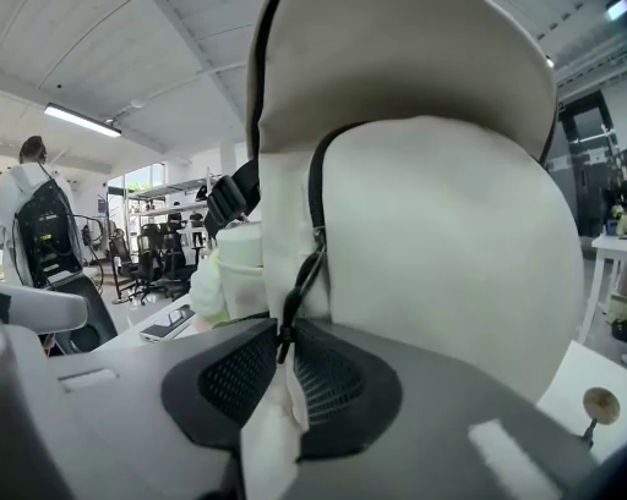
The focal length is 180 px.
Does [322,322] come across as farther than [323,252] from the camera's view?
Yes

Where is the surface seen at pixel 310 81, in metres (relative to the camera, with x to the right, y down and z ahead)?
(0.001, -0.100, 0.084)

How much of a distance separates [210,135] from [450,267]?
12.901 ft

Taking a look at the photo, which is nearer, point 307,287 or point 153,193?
point 307,287

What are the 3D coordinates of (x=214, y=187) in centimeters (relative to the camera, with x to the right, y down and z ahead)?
(-7.7, -4.8, 12.6)

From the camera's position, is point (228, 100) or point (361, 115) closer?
point (361, 115)

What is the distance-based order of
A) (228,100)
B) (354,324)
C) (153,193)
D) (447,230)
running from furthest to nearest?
(153,193), (228,100), (354,324), (447,230)

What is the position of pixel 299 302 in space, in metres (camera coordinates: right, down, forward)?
(-0.008, 0.031, 0.108)

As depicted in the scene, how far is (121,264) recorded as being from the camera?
2064 millimetres

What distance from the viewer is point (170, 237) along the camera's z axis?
218.3 centimetres

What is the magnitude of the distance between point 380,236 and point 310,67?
10.2cm

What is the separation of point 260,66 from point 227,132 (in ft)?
11.820

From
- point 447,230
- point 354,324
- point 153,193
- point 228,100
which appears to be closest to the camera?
point 447,230

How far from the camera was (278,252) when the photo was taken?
0.100 metres

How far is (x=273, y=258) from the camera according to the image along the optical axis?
10.3 centimetres

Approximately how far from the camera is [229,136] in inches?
106.80

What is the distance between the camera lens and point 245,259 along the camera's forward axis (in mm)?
124

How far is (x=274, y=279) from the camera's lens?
0.340ft

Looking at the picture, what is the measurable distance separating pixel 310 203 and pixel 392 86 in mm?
92

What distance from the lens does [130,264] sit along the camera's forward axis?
206.8 centimetres

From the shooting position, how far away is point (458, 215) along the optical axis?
0.242 ft

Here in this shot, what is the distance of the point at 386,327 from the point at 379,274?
0.096 feet

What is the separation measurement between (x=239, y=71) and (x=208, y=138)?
172.4 centimetres
